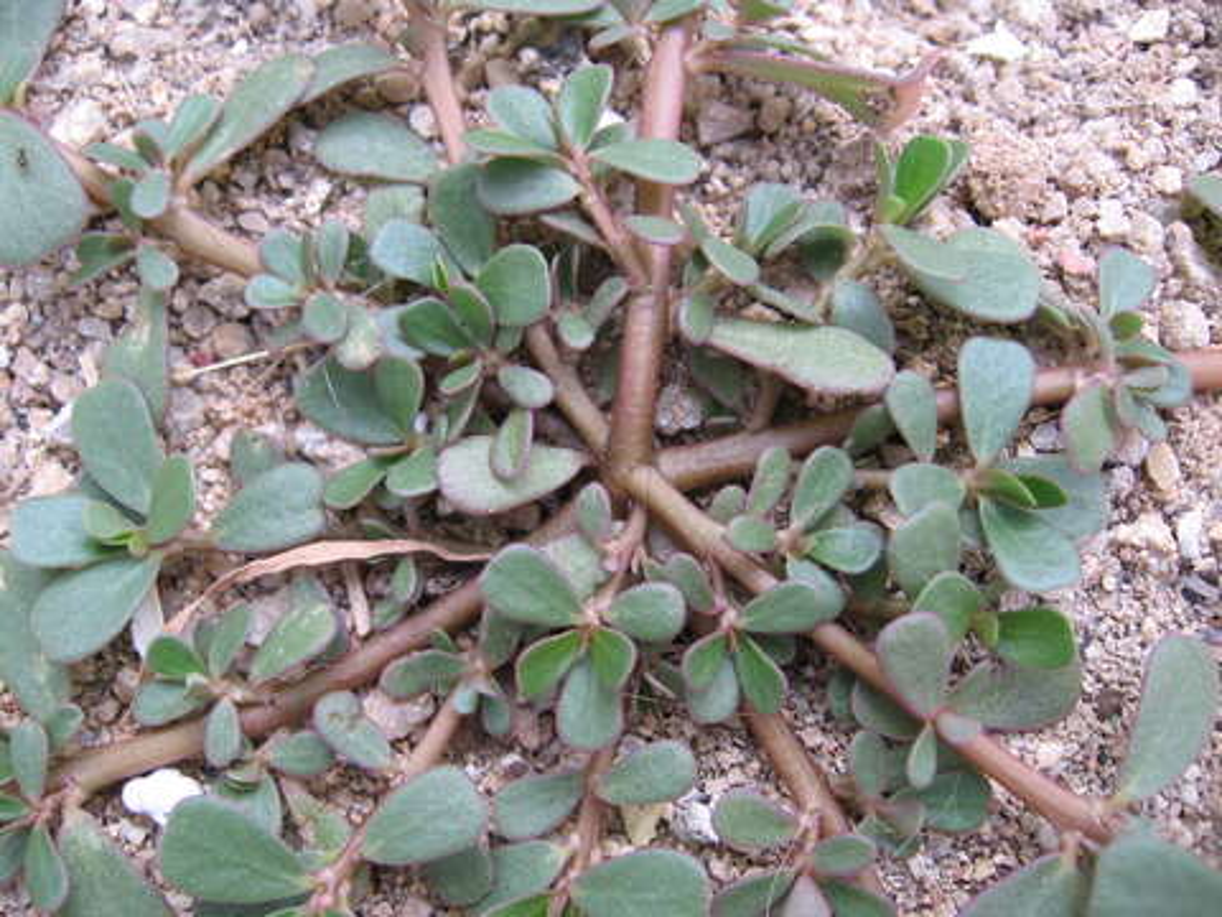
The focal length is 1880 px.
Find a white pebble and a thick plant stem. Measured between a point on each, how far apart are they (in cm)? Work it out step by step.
White pebble: pixel (159, 793), depth: about 21.6 cm
Thick plant stem: pixel (286, 701), depth: about 21.7 cm
Gap across the image: about 1.8 cm
Depth gap = 21.7 - 21.6 = 0.1 cm
Distance = sqrt(gap across the image^2 + depth gap^2) = sqrt(1.8^2 + 0.1^2) = 1.8 cm
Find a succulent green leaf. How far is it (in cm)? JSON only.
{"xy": [805, 355], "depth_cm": 21.5}
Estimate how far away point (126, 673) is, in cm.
22.5
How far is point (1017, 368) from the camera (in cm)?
21.5
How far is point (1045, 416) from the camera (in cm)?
22.8
